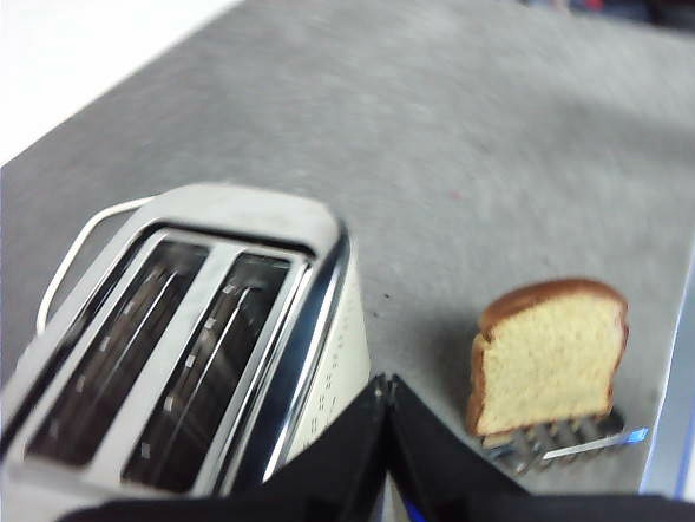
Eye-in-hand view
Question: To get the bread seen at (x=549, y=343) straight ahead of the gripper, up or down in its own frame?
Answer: Down

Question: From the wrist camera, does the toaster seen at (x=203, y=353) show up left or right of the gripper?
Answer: Left

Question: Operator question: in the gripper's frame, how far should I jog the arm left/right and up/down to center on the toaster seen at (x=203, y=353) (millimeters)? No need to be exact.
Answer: Left 106mm; down 74mm

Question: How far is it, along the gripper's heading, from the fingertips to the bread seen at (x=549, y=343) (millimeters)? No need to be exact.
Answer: Approx. 237mm

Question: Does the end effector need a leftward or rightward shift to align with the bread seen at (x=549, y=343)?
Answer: Right

